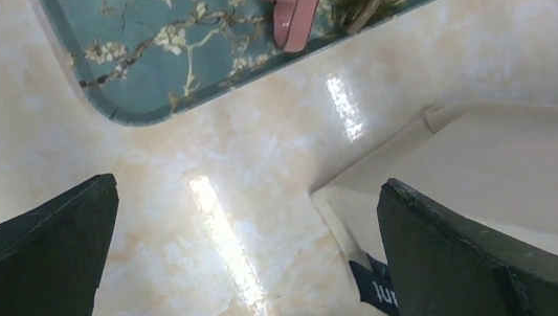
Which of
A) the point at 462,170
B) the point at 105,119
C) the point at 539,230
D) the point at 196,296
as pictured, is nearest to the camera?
the point at 539,230

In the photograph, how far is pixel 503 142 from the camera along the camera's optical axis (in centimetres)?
33.5

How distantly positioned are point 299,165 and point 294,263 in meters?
0.085

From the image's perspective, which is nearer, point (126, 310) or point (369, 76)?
point (126, 310)

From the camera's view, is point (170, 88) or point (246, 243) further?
point (246, 243)

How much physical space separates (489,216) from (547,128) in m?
0.104

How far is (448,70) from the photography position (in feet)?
1.388

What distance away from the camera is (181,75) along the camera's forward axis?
1.180ft

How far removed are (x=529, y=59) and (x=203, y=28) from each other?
12.21 inches

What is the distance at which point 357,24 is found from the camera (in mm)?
359

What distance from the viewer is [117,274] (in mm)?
366

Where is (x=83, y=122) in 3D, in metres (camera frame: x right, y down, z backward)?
(-0.157, -0.028, -0.348)

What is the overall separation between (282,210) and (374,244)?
0.270 ft

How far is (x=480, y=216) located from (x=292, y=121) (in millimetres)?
173

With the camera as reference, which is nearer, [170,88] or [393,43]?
[170,88]

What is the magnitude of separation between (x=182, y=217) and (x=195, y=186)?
27 mm

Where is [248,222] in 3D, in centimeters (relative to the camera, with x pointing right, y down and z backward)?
(-2.7, 5.5, -39.0)

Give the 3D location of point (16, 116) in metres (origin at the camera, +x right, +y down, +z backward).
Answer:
(-0.206, -0.032, -0.335)

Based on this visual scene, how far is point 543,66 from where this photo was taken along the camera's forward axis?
44.7 cm

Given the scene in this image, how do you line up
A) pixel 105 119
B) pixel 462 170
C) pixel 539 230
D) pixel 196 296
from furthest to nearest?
pixel 196 296
pixel 105 119
pixel 462 170
pixel 539 230

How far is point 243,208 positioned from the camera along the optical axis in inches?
15.26

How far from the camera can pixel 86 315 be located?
0.123 meters

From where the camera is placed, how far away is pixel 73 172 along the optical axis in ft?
1.149
